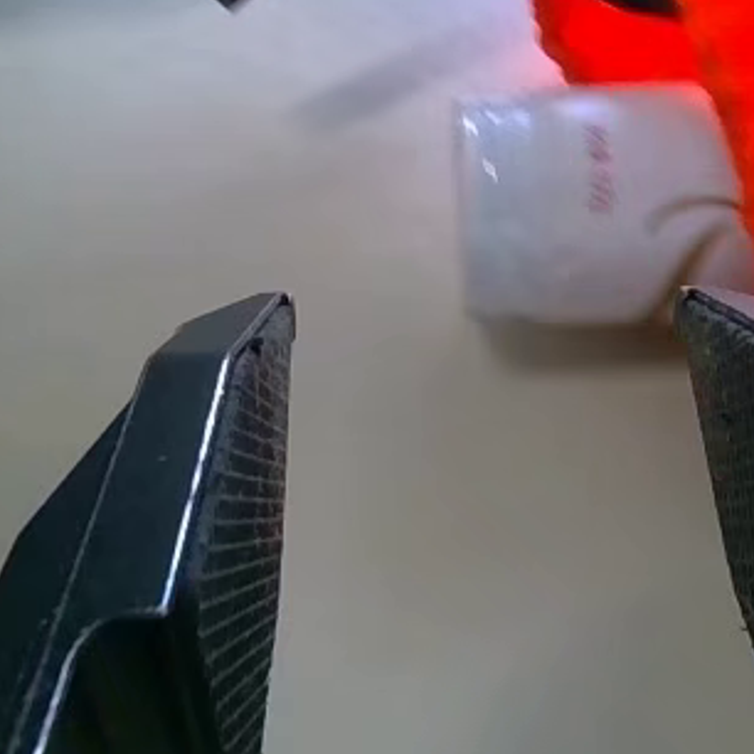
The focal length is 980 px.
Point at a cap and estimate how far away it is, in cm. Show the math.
Position in the image: (582, 205)
Endpoints: (459, 215), (740, 198)
Apparent span = √((740 − 459)² + (215 − 198)²) = 282 px
True span ≈ 4.9 cm
Depth = focal length × true span ÷ apparent span = 980 × 4.9 ÷ 282 = 17.0 cm
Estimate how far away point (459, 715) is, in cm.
13.4
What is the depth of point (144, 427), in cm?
7.1
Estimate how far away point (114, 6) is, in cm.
27.2
